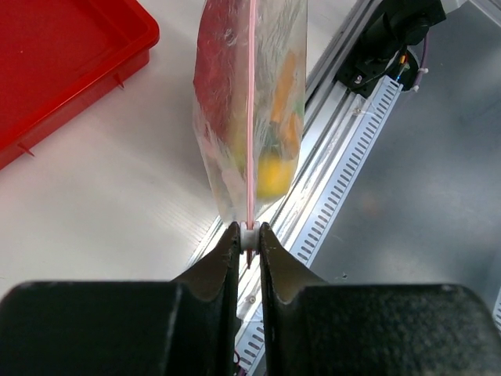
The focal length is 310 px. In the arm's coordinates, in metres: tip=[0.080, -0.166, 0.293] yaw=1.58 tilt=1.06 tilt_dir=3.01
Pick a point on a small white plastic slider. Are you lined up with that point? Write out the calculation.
Small white plastic slider: at (249, 236)
Where the gripper would land if it went straight down: (249, 226)
Gap right in the image ≈ -0.003 m
Gap up in the image ≈ -0.005 m
Image right, in the arm's axes = (cos(yaw), sin(yaw)) = (cos(1.58), sin(1.58)) = (-0.009, 1.000)
Image up, in the arm's axes = (-sin(yaw), cos(yaw)) = (-1.000, -0.009)
Move = gap right × image right + gap up × image up = -0.003 × (-0.009, 1.000) + (-0.005) × (-1.000, -0.009) = (0.005, -0.003) m
Target = tip + move = (0.080, -0.166) + (0.005, -0.003) = (0.085, -0.169) m
Distance to move = √(0.005² + (-0.003)²) = 0.006 m
Lined up (within 0.02 m)? 0.006 < 0.02, so yes
